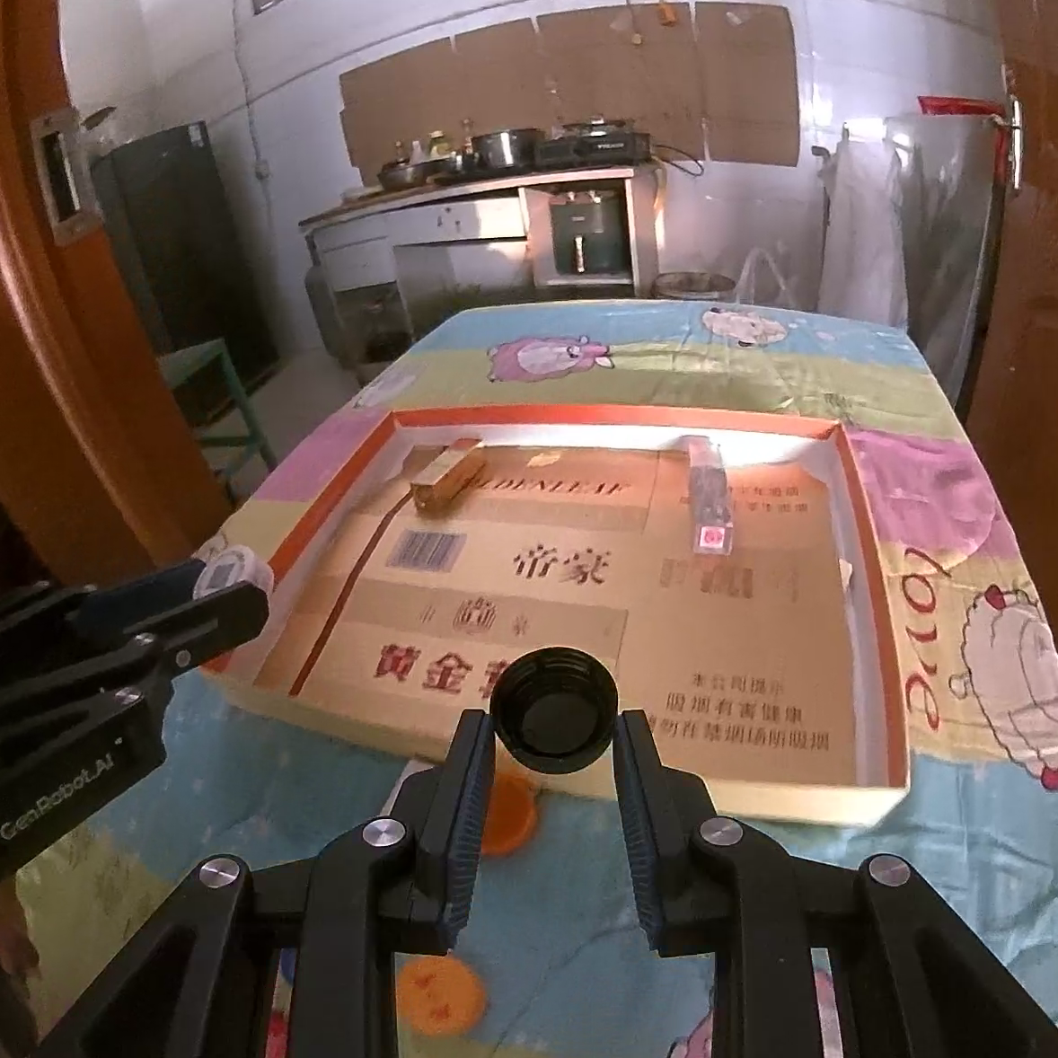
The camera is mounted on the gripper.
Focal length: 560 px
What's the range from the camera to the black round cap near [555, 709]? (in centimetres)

12.7 centimetres.

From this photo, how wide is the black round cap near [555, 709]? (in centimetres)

2.9 centimetres.

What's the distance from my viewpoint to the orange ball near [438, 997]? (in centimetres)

13.9 centimetres.

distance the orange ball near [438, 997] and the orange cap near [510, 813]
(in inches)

2.9 inches.

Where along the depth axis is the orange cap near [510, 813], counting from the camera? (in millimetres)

186 millimetres.

